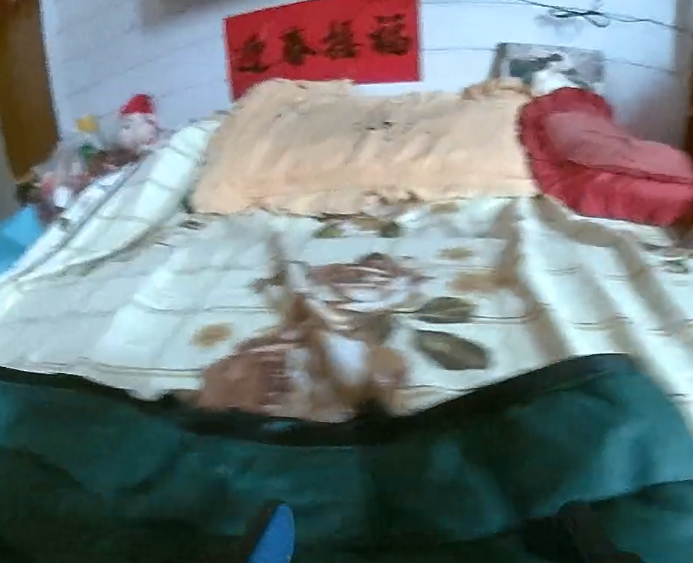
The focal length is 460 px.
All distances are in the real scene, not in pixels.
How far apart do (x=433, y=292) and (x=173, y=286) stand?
0.30 metres

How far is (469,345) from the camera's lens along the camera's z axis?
33.8 centimetres

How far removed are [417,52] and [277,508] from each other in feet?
3.63

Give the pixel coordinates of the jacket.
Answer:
(302, 493)

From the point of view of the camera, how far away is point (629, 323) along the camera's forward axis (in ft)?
1.08

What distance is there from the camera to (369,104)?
3.068 ft

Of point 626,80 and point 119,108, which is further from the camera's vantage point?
point 119,108

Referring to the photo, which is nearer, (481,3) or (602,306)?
(602,306)

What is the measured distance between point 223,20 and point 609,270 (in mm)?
1109

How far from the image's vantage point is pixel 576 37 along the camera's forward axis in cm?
87.4

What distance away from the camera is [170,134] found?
3.481 ft

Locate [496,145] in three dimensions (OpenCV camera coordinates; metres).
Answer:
(0.261, -0.259, 0.790)

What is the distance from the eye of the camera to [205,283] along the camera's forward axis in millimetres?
508

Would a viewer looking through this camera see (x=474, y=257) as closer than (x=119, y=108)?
Yes

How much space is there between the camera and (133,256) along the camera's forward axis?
664 mm

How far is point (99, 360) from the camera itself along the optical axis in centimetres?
39.7

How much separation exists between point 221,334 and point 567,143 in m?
0.70

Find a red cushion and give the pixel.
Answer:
(605, 159)

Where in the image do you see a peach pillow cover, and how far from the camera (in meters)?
(368, 149), 0.829 meters

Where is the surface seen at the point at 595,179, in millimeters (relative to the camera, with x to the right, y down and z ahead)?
(400, -190, 680)
